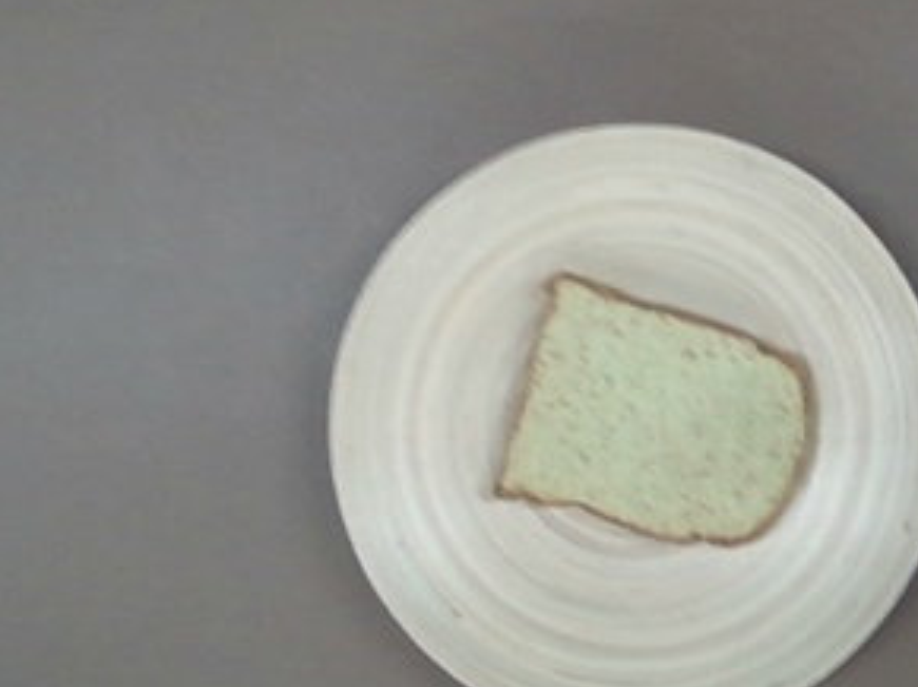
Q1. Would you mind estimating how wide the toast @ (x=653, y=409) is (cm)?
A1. Approximately 14.6 cm

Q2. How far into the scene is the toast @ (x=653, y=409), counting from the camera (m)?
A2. Approximately 0.618 m

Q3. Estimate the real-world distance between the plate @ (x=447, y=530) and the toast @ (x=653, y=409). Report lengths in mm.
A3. Approximately 124 mm

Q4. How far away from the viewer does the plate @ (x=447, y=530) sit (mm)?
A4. Approximately 633 mm

